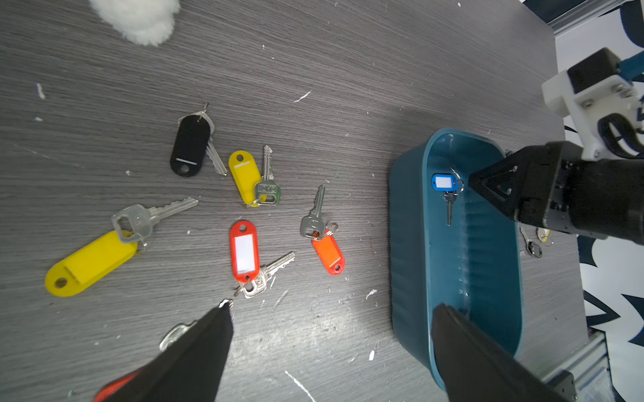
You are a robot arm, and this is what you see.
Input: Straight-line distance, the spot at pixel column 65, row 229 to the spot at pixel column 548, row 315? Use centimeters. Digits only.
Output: 69
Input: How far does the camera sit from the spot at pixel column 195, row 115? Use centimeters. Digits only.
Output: 19
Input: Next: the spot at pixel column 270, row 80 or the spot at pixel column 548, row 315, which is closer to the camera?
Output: spot at pixel column 270, row 80
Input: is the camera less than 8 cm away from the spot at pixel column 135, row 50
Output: No.
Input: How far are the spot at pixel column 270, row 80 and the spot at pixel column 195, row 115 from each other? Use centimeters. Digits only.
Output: 8
